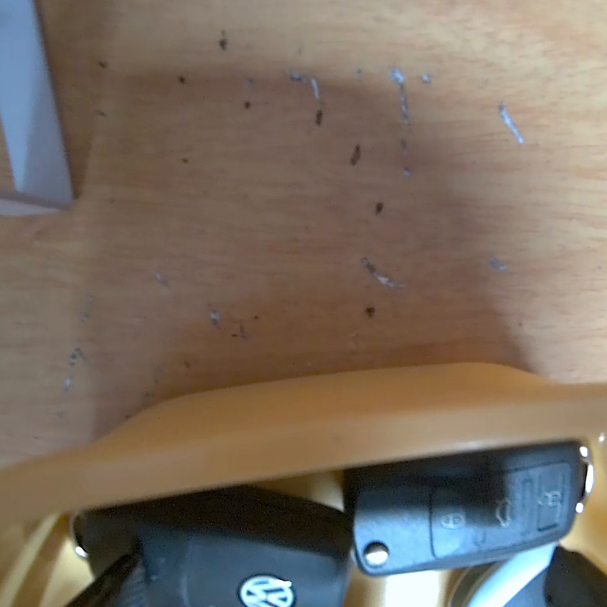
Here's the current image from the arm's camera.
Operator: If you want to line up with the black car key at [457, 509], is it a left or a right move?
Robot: right
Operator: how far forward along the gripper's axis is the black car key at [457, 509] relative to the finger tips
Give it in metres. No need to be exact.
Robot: approximately 0.01 m
